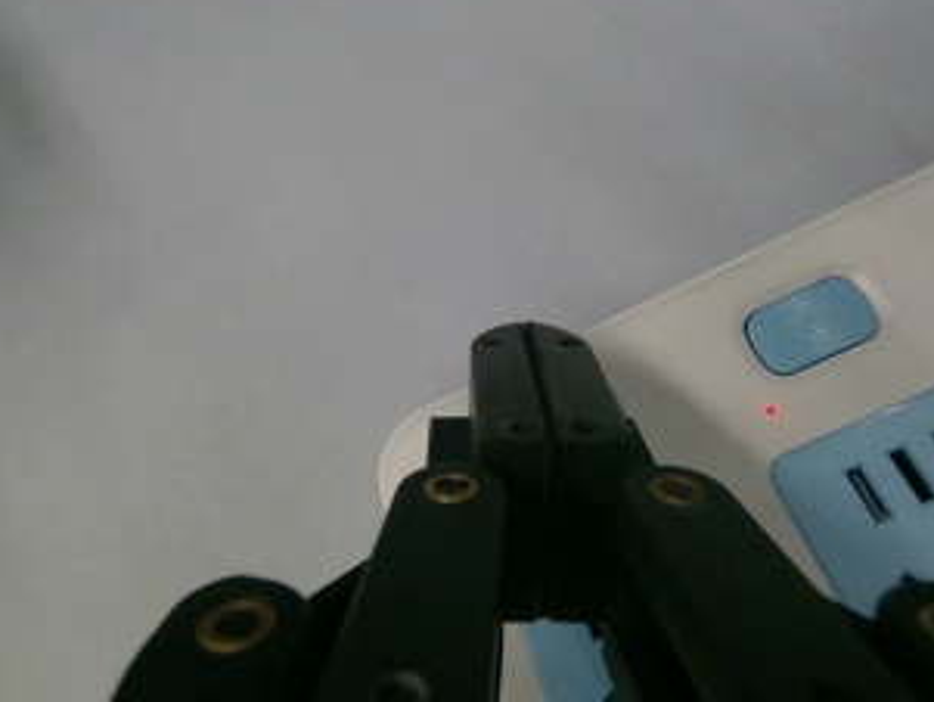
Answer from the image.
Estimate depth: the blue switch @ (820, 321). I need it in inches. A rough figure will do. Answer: 4 in.
